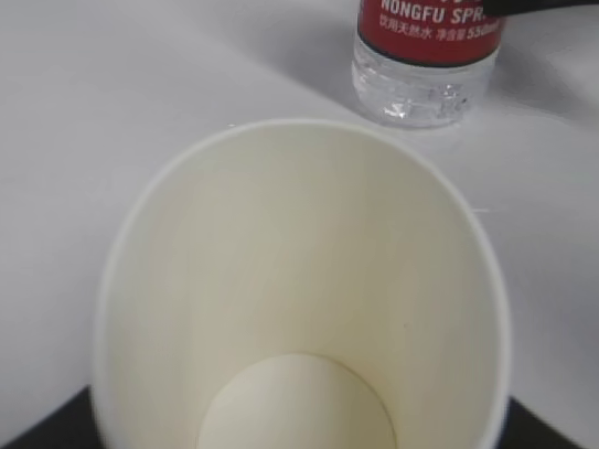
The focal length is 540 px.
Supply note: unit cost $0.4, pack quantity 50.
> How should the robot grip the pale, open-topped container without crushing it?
Gently, by its sides
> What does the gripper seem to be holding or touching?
A pale, empty cup
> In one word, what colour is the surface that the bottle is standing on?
White
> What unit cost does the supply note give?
$0.4
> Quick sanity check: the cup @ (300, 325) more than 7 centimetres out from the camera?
Yes.
